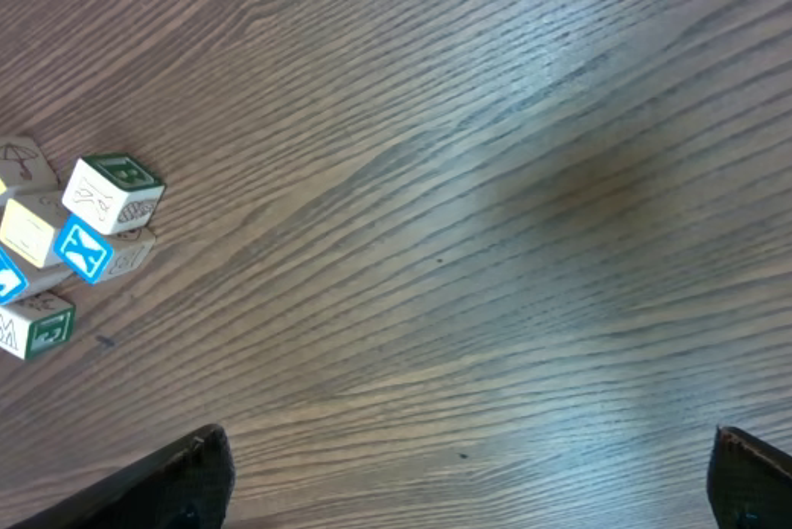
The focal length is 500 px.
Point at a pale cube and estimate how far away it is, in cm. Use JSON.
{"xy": [114, 191], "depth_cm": 25.2}
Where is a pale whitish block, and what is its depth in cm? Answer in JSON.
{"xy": [34, 220], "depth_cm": 26.7}
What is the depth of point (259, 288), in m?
0.29
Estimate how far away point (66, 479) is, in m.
0.38
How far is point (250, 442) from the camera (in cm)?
32.6
